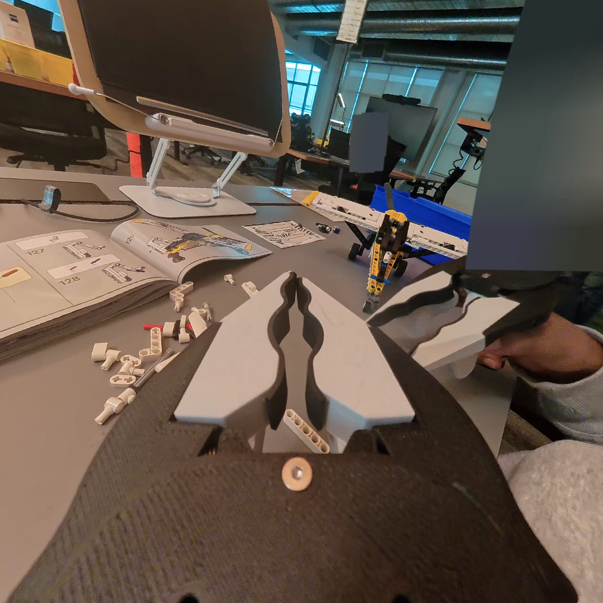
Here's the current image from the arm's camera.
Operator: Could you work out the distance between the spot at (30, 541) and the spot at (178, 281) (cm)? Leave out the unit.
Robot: 20.7
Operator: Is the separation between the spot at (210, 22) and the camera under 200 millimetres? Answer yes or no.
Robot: no
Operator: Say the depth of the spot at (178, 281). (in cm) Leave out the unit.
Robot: 27.4
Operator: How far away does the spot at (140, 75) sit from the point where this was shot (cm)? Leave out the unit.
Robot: 31.9
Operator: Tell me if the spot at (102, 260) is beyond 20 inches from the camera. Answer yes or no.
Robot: no
